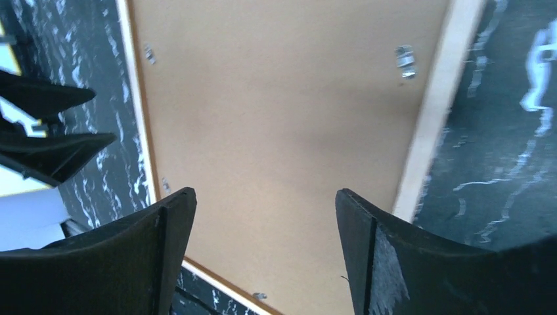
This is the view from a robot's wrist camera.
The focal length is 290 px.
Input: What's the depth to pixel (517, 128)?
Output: 17.7cm.
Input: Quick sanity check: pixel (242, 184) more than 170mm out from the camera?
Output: Yes.
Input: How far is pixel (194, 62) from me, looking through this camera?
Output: 30.1cm.
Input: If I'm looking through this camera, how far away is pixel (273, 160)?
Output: 29.1cm.
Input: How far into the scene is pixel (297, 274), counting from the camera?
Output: 32.7cm.
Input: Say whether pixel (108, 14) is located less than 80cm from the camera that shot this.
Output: Yes.
